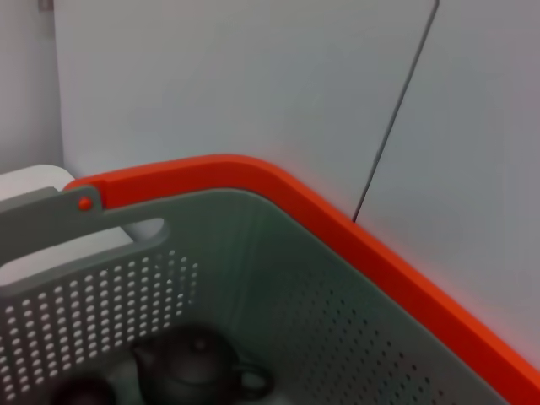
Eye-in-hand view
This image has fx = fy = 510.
[INFO] the surface at (176,270) → the surface at (452,244) length: 20.7 cm
[INFO] estimated depth of the surface at (327,183): 33.8 cm
[INFO] depth at the surface at (378,351): 33.1 cm
